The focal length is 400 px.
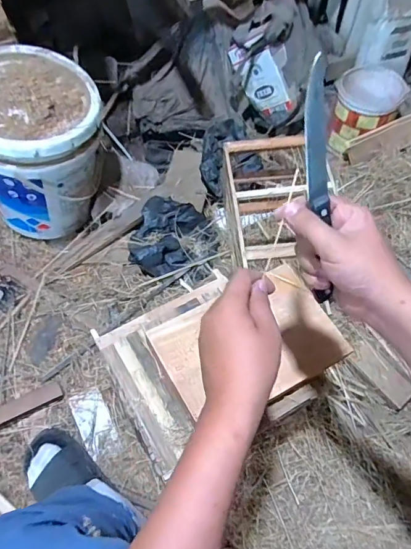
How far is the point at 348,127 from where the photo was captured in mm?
1167

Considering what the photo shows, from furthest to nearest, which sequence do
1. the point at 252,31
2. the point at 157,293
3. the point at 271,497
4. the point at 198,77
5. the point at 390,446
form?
the point at 198,77 > the point at 252,31 > the point at 157,293 > the point at 390,446 > the point at 271,497

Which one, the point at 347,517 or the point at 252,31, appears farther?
the point at 252,31

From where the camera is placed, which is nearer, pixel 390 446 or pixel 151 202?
pixel 390 446

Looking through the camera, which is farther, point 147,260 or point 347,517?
point 147,260

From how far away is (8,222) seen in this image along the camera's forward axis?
1.046m

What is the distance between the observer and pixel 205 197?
111.1 centimetres

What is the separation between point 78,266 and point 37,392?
13.43 inches

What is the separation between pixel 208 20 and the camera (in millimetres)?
1239

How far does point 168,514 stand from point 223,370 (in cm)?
11.7

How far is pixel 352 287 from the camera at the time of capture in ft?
1.235

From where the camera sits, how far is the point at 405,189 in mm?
1085

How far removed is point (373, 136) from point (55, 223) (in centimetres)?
88.4

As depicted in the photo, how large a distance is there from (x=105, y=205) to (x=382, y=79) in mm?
850

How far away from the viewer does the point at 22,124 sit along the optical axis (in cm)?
82.0

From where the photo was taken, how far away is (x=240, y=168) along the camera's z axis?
1.106 metres

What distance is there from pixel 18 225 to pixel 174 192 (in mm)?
414

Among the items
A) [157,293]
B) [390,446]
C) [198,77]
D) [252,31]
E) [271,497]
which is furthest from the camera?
[198,77]

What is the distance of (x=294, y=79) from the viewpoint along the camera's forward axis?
48.49 inches

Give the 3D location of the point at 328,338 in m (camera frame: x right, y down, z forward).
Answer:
(0.202, 0.106, 0.662)

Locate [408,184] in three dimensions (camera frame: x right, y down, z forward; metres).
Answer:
(0.526, -0.231, 1.089)

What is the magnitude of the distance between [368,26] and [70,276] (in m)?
1.135

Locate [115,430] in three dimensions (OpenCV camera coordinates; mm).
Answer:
(-188, 327, 814)
